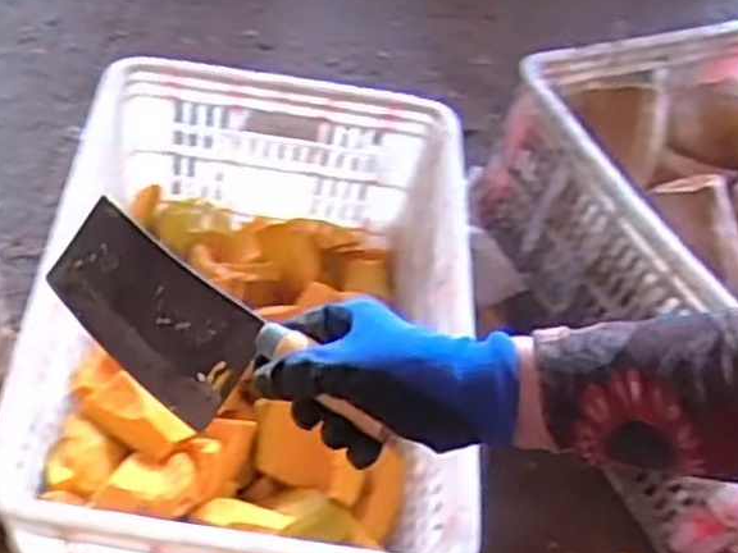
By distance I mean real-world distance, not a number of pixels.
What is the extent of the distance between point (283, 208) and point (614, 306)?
38.5cm

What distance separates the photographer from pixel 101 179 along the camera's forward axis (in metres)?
0.987

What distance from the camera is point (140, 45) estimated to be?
4.675 feet

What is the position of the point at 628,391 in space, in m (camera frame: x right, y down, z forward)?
(0.127, 0.058, 0.450)

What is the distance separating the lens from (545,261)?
1012 mm

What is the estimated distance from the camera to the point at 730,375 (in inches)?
17.24

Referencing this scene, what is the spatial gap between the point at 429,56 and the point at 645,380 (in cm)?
104.0

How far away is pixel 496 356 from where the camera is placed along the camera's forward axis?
1.547ft

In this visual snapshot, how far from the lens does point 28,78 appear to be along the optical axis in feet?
4.317

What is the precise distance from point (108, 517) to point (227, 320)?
165 mm

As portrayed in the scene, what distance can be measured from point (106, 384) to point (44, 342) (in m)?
0.116

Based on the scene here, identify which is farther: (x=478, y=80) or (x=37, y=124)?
(x=478, y=80)

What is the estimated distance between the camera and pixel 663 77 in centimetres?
109.6

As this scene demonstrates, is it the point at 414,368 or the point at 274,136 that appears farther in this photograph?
the point at 274,136

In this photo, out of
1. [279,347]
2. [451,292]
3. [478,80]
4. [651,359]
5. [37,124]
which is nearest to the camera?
[651,359]

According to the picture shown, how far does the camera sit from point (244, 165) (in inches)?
39.05

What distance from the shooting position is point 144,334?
1.870 feet

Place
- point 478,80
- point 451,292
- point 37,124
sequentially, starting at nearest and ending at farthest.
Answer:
point 451,292 < point 37,124 < point 478,80

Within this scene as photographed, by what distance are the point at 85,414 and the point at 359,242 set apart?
1.365 ft

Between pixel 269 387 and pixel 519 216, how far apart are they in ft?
1.960

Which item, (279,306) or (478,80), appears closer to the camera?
(279,306)

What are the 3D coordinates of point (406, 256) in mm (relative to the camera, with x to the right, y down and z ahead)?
(38, -20, 942)

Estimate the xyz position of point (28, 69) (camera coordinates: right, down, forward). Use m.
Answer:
(-0.533, -0.325, 1.328)
